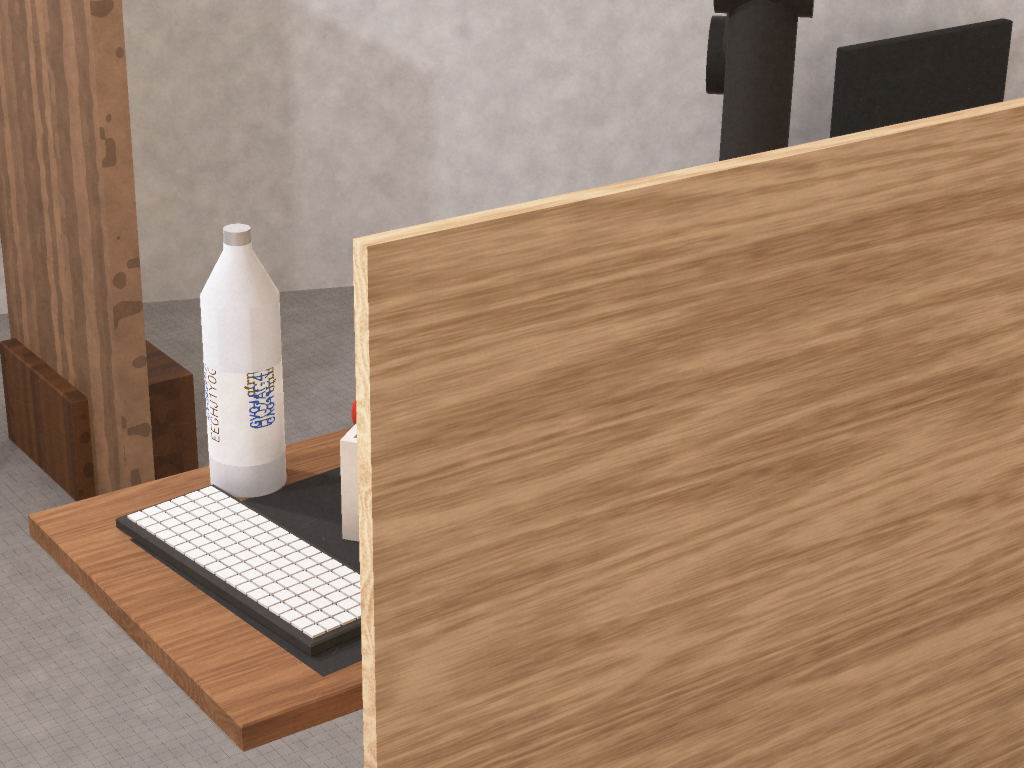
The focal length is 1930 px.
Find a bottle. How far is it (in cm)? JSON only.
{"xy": [243, 371], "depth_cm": 214.6}
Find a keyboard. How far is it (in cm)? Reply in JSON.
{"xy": [254, 565], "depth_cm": 202.9}
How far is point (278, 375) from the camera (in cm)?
217.9
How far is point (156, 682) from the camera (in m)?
3.40
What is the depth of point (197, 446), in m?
4.29
